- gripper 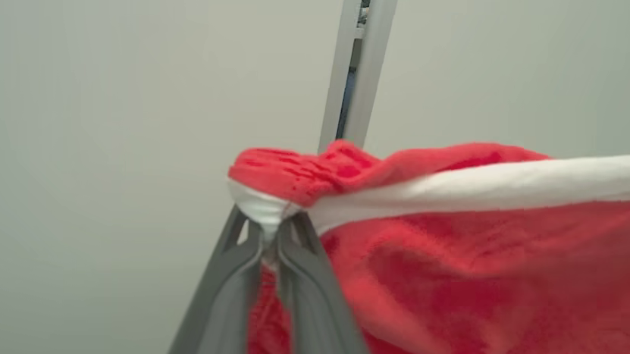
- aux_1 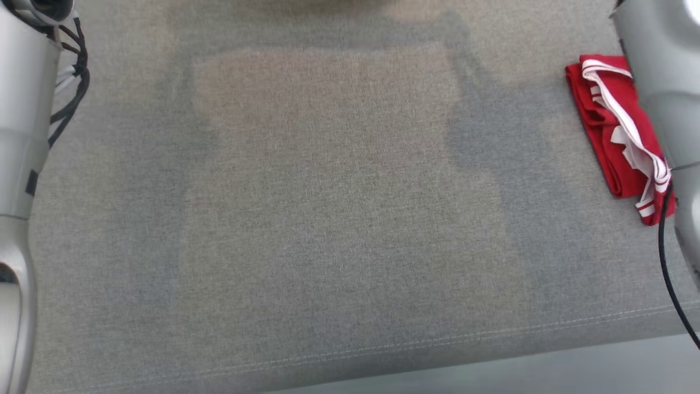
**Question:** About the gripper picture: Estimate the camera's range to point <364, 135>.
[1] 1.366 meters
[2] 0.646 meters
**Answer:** 2

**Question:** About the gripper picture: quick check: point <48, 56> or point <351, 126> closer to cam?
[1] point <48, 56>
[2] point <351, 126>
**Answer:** 1

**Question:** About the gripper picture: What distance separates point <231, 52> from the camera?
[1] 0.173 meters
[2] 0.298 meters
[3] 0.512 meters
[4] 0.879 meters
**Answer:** 3

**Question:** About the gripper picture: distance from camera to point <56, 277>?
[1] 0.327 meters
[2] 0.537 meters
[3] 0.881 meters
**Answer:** 2

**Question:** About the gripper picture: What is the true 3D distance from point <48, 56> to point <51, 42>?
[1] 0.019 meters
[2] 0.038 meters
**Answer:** 1

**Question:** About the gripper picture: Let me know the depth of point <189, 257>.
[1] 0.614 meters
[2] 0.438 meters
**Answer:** 1

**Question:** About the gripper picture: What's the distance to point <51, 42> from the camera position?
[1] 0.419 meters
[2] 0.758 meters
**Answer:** 1

